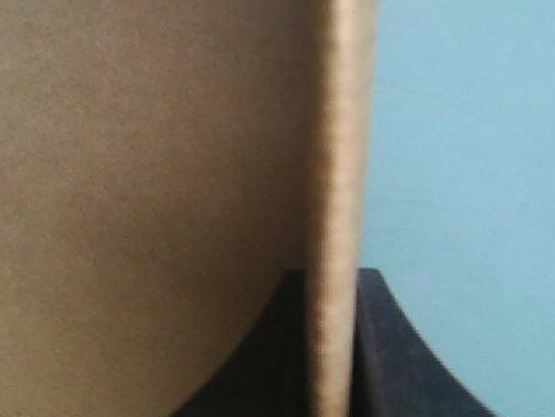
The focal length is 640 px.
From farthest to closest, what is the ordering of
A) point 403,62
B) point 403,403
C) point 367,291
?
point 403,62, point 367,291, point 403,403

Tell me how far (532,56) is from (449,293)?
0.367 ft

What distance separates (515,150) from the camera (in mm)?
276

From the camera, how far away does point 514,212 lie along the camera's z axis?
10.91 inches

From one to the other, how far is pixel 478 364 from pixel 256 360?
21.5 centimetres

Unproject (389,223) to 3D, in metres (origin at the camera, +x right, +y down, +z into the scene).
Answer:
(0.048, 0.007, 0.273)

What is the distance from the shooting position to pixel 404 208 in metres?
0.27

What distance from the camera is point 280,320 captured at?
9.9cm

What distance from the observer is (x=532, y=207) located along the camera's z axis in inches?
10.92

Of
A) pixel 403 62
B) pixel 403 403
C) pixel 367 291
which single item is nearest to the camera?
pixel 403 403

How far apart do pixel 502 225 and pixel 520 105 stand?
0.177 ft

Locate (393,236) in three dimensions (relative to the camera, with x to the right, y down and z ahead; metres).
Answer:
(0.050, 0.012, 0.273)

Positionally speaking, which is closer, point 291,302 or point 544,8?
point 291,302

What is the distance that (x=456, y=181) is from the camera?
0.28 meters

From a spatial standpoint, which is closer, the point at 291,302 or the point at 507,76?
the point at 291,302

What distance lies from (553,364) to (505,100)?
11.8cm

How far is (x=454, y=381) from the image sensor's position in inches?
3.22

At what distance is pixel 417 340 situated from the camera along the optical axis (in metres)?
0.10

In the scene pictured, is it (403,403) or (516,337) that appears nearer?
(403,403)

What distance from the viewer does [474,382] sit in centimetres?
27.9

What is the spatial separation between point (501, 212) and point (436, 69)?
6.9 cm

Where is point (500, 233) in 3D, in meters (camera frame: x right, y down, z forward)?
(0.098, 0.011, 0.277)

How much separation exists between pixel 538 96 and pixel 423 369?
224 millimetres
